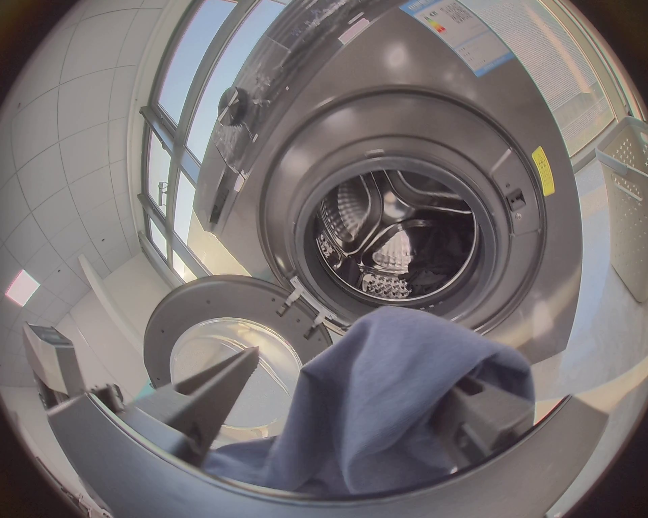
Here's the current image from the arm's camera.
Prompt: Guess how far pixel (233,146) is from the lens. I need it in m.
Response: 0.218 meters.

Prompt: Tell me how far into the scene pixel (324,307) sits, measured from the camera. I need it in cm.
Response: 37.9 centimeters.

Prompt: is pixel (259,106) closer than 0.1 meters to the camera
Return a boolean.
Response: False

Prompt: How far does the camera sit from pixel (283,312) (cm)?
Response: 33.5 centimeters.

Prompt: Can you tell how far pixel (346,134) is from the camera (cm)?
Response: 17.7 centimeters.

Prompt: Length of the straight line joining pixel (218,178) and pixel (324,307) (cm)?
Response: 33.1 centimeters.

